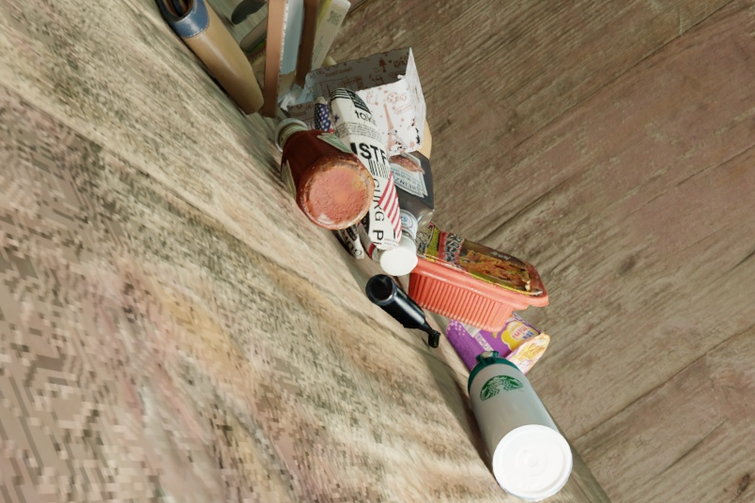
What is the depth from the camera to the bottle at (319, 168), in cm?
72.3
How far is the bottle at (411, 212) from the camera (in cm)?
89.4
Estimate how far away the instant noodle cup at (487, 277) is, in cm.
104.6
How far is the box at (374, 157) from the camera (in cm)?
80.9
